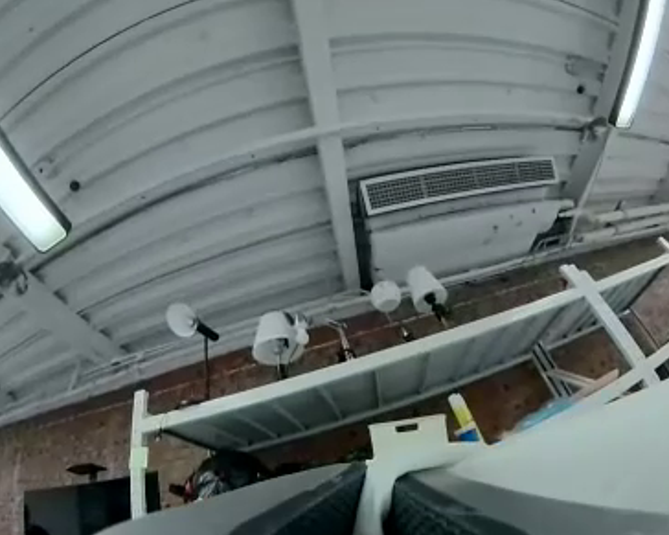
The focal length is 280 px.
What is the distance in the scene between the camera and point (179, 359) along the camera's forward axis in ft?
5.53

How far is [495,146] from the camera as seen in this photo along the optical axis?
1.56m

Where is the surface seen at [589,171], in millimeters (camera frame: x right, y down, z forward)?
(1838, -823, 1593)

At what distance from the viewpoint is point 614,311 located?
4.277ft

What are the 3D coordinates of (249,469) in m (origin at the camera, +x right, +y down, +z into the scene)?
(-0.331, 0.709, 0.815)

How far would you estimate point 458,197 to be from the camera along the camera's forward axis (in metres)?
1.39

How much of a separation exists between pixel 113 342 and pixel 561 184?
379.2 centimetres

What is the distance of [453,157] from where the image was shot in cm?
157.8

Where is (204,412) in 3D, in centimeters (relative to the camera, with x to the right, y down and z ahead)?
(-46.9, 48.6, 84.6)

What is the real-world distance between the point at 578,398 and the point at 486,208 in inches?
45.22

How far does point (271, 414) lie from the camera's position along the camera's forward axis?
103.4cm

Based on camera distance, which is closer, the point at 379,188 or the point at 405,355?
the point at 405,355

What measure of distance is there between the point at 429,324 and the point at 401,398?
572 millimetres

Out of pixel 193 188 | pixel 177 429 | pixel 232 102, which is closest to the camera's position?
pixel 177 429

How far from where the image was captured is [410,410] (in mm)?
1295

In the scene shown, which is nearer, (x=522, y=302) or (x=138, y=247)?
(x=138, y=247)

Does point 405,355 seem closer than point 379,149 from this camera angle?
Yes

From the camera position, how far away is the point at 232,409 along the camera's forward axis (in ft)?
2.77

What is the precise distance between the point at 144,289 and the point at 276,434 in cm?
128.7

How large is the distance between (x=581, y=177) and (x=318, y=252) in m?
2.07

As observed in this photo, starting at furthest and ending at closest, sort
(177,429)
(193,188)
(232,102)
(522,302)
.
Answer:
(522,302) → (193,188) → (232,102) → (177,429)

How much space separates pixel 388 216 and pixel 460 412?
102.3 cm

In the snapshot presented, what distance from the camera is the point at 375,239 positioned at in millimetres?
1473
